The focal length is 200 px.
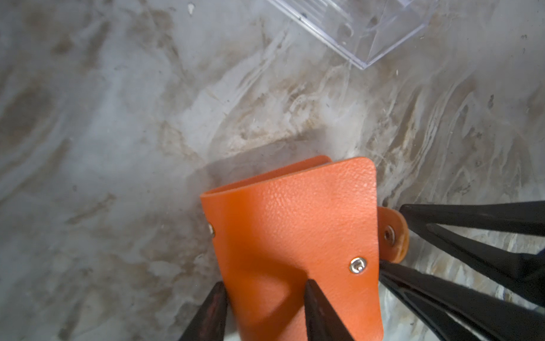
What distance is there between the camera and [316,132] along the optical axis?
0.109 m

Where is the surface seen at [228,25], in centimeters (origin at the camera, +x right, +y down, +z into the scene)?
(-2.0, -6.0, 9.1)

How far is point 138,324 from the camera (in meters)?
0.083

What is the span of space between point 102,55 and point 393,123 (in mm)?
148

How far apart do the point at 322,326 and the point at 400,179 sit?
104 millimetres

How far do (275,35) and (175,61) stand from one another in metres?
0.047

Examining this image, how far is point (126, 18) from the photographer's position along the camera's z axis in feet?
0.254

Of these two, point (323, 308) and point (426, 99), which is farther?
point (426, 99)

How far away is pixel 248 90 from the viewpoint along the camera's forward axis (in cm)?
9.5

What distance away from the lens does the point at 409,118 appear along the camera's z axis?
13.3 cm

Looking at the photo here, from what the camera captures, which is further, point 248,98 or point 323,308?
point 248,98

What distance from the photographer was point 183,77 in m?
0.085

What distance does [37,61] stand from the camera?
69 millimetres

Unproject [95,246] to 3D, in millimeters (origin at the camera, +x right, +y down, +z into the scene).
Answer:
(-71, 29, 76)

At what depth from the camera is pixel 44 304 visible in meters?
0.071

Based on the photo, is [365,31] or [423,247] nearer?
[365,31]

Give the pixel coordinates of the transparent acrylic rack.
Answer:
(368, 26)

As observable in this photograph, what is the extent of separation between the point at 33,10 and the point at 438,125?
8.22 inches
